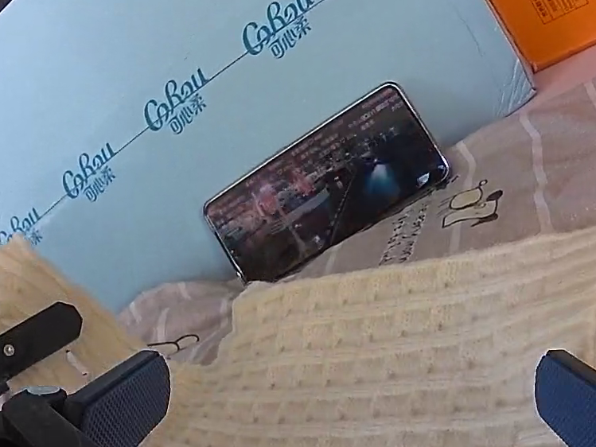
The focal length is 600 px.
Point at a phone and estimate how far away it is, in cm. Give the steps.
Position in the image: (329, 183)
Edge pixels: (221, 247), (425, 127)
Size in pixels = sqrt((425 - 221)^2 + (247 - 127)^2) = 237 px
True size ≈ 16.1 cm
Depth = focal length * true size / size in pixels = 600 * 16.1 / 237 = 40.8 cm
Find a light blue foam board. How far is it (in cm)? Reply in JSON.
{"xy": [178, 44], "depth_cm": 37.0}
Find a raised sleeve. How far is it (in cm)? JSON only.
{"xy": [3, 290], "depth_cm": 22.5}
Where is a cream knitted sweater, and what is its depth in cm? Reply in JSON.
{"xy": [393, 362], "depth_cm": 22.4}
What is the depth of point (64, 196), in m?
0.408
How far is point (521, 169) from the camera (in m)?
0.314
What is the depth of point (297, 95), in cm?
38.5
